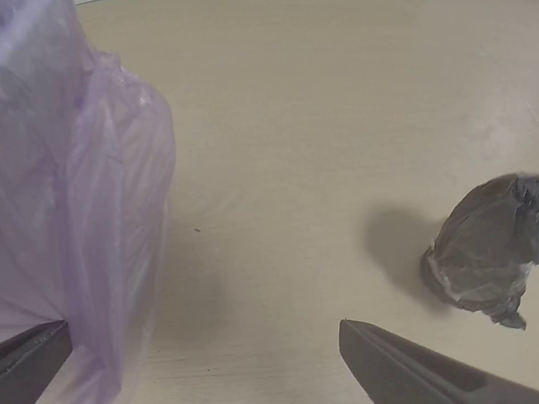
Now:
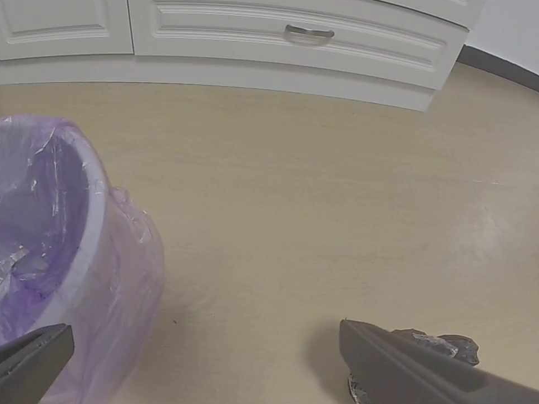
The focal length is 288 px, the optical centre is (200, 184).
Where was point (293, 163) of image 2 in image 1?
[301, 43]
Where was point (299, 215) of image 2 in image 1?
[321, 92]
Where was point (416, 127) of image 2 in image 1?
[423, 6]
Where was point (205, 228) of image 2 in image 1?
[214, 119]
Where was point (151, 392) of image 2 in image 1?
[183, 323]
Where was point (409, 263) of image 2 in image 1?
[452, 134]
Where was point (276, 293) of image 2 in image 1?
[313, 177]
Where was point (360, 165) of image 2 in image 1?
[374, 40]
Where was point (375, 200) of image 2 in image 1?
[399, 72]
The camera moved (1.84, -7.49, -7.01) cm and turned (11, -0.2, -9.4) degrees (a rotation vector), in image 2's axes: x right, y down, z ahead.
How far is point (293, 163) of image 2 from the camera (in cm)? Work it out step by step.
Same point in image 1: (301, 43)
Lens distortion: too large to triangulate
Depth ≈ 52.9 cm
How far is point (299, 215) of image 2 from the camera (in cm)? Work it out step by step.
Same point in image 1: (321, 92)
Lens distortion: too large to triangulate
Depth ≈ 45.1 cm
